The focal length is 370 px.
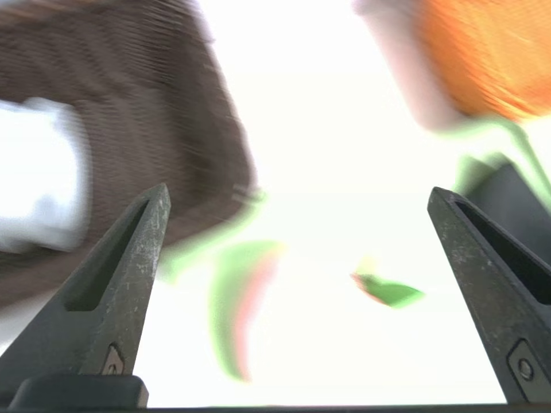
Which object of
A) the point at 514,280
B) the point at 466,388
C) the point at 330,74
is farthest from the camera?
the point at 330,74

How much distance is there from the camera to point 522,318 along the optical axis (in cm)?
7.8

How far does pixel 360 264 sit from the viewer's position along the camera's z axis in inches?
13.51

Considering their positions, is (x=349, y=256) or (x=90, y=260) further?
(x=349, y=256)

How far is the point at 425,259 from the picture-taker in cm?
35.0

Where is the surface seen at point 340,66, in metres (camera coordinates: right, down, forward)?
(0.069, -0.150, 0.396)

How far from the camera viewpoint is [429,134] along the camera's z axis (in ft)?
1.254

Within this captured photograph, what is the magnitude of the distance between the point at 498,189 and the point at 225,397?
301 mm

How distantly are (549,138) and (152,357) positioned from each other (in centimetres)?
45.3

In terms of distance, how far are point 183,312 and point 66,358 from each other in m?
0.267

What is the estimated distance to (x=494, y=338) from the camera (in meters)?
0.090

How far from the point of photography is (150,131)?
1.131 ft

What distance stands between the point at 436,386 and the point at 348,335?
0.089 metres

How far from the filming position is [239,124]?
0.254 metres

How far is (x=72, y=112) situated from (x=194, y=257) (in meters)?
0.178

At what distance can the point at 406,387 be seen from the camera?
1.052 feet

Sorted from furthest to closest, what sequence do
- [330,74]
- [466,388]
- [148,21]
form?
[330,74]
[466,388]
[148,21]

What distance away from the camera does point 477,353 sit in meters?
0.334

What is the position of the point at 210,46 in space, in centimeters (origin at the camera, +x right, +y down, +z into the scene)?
(-4.6, -11.3, 26.2)

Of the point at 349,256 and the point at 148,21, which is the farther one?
the point at 349,256

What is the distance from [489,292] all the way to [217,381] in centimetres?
27.0

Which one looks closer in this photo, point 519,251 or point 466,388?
point 519,251

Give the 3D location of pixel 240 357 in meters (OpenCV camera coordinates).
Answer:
(-0.030, 0.129, 0.313)
